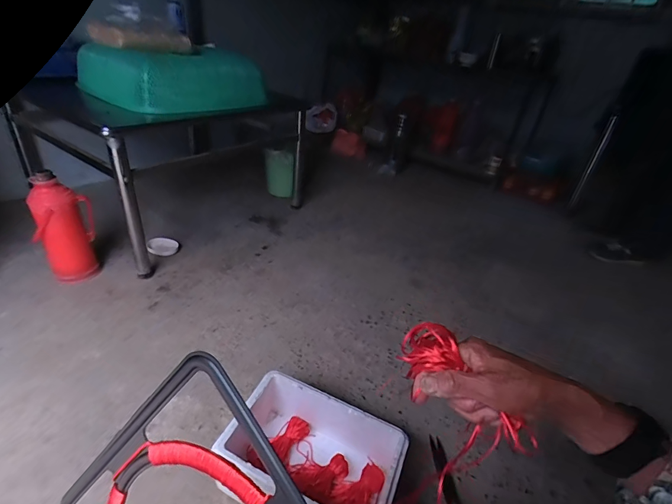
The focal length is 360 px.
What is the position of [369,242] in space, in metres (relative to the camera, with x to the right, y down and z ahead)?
(0.154, -0.042, 1.651)

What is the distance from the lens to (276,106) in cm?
173.9

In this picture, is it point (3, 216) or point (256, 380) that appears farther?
point (3, 216)

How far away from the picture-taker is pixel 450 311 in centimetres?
135.7

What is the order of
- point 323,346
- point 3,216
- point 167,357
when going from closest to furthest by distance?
1. point 167,357
2. point 323,346
3. point 3,216

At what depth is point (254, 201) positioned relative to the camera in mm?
1912

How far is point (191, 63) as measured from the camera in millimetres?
1365

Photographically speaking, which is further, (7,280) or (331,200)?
(331,200)

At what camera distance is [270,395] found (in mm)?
895

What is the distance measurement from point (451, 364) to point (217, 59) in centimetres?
148.7

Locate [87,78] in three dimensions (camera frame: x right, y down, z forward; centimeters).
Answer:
(-92.3, -64.6, 133.5)

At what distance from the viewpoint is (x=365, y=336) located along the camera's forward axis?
1.183 metres

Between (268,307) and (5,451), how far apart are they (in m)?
0.709

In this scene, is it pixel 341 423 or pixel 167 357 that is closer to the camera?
pixel 341 423

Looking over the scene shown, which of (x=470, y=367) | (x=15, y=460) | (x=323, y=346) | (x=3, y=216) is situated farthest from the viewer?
(x=3, y=216)

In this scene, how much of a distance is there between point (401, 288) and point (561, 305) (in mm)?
659

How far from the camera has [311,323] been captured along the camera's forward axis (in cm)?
121.5

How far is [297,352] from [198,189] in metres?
1.146

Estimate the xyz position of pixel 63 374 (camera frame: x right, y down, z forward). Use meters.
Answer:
(-0.719, 0.323, 0.945)

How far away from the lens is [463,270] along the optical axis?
1696 millimetres

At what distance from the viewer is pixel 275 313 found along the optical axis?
121.7cm

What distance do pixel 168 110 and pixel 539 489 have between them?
5.079 feet

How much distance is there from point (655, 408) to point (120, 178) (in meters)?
2.140
